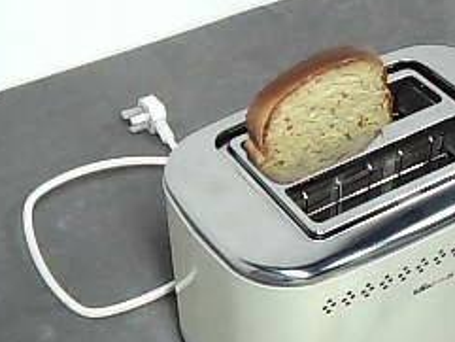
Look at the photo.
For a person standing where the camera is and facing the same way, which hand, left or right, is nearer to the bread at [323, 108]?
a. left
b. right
b

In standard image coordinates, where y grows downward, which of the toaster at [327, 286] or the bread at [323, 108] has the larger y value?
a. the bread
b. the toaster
b

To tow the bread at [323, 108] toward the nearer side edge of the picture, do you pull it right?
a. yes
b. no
a

